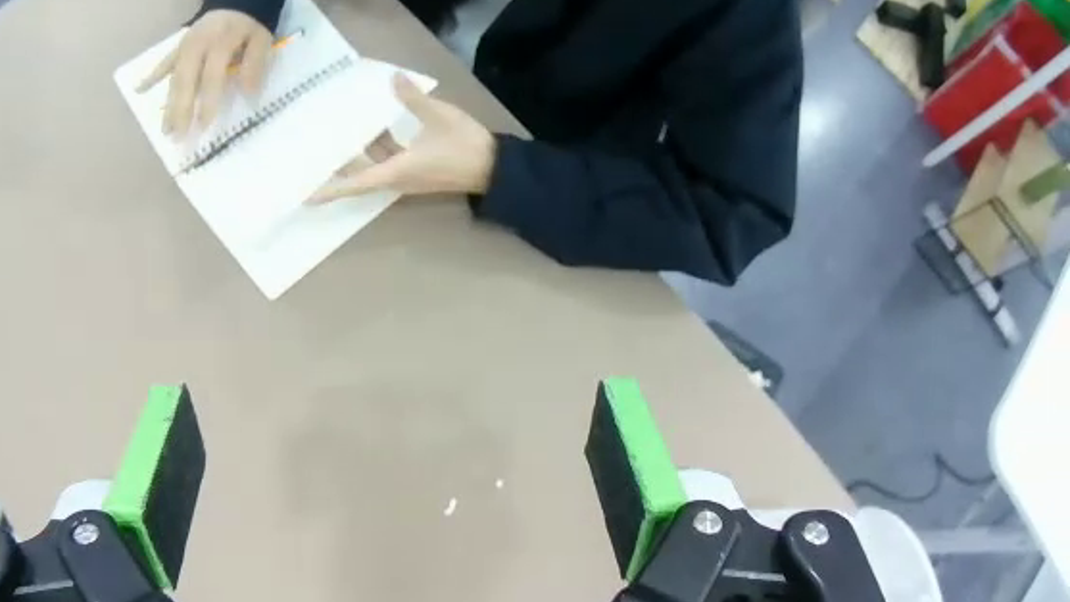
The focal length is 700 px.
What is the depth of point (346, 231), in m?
0.599
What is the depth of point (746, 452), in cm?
56.4
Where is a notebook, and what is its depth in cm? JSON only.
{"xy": [248, 170], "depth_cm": 60.9}
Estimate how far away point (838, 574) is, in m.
0.077
